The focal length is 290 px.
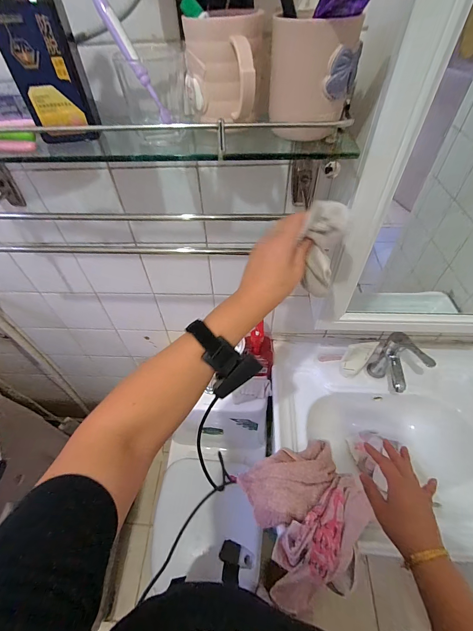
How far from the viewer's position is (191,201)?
1.775ft

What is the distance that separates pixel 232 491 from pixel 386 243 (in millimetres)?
2113

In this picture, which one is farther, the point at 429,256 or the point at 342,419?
the point at 429,256

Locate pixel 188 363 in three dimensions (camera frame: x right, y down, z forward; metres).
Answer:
(-0.054, 0.054, 0.315)

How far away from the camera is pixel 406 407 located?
0.808m

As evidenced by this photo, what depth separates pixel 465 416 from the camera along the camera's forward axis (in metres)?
0.742

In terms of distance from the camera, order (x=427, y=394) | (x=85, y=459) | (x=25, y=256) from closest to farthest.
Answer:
(x=85, y=459) < (x=25, y=256) < (x=427, y=394)

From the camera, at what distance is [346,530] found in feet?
1.878

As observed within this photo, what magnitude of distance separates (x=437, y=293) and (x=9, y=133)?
1.191 m

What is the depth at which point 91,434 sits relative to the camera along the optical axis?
0.895 feet

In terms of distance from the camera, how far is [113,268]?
70.3 cm

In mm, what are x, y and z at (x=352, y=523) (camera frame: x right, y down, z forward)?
(238, 429, 583)

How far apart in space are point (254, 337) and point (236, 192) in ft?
1.257

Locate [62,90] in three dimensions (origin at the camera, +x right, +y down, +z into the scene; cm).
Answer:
(-19.6, -25.2, 32.4)

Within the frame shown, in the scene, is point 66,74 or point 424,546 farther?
point 424,546

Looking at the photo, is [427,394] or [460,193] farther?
[460,193]

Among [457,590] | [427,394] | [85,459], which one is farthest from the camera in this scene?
[427,394]

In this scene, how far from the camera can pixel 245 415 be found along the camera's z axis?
0.862 meters

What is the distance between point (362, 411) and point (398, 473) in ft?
1.520

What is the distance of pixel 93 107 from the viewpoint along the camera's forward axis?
1.170 ft

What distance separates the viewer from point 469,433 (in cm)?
72.7

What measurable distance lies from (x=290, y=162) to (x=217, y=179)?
0.416ft

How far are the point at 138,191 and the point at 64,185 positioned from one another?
0.138 metres
